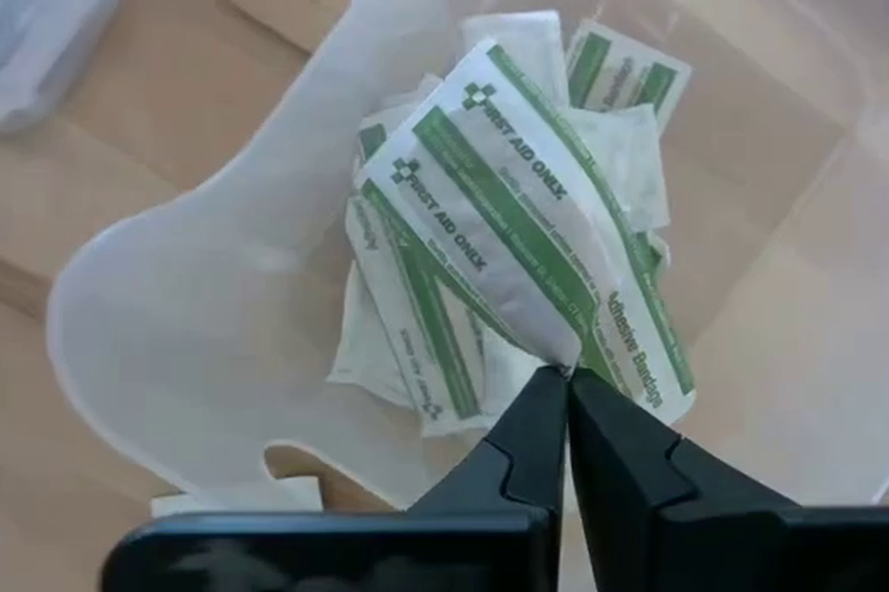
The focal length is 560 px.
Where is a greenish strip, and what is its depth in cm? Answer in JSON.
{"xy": [598, 45], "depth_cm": 15.5}
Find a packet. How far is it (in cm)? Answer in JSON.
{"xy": [627, 75], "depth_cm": 15.5}
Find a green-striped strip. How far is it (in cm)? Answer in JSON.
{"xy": [661, 75], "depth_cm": 15.5}
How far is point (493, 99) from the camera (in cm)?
10.2
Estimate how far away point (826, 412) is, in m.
0.187
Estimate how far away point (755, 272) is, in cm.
18.1
